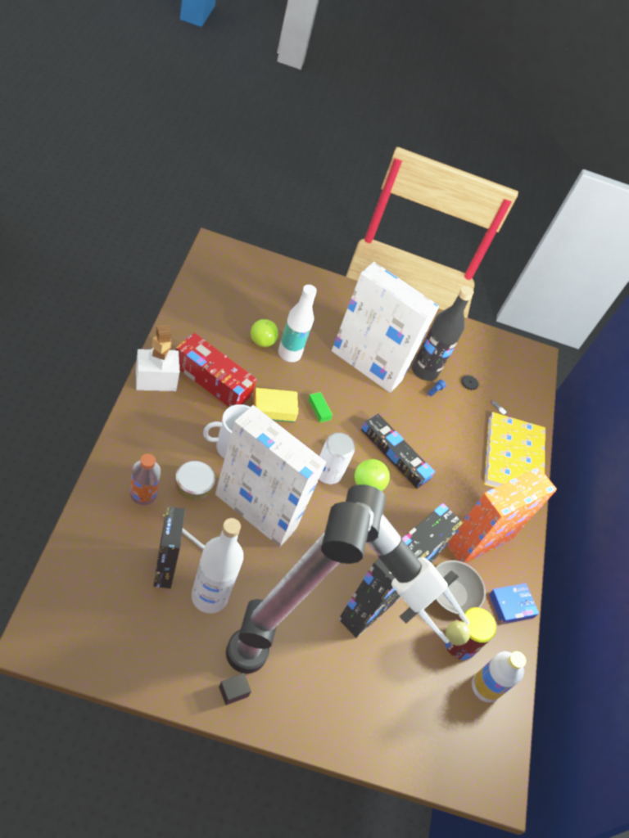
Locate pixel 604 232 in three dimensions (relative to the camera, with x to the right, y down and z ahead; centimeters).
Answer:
(107.7, -69.3, 321.2)

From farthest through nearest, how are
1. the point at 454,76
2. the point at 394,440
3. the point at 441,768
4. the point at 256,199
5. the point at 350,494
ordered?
the point at 454,76 → the point at 256,199 → the point at 394,440 → the point at 441,768 → the point at 350,494

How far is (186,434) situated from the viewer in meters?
1.978

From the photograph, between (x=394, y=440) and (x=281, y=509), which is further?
(x=394, y=440)

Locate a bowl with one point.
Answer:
[463, 587]

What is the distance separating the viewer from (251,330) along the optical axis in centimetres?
216.1

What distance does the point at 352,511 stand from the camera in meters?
1.266

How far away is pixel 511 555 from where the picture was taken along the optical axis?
1989 mm

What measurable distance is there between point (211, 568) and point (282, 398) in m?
0.574

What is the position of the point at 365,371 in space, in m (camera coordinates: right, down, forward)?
(0.130, -0.122, 2.195)

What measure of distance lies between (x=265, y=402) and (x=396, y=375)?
341 mm

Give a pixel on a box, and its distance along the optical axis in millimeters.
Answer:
(268, 475), 1722 millimeters

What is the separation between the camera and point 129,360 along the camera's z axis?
3111mm

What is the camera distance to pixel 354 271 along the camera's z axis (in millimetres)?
2973

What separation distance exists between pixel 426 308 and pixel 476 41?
350.2cm

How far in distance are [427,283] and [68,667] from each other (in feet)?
6.220

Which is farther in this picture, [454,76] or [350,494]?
[454,76]

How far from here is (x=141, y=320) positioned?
3231mm

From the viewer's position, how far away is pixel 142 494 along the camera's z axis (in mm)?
1812
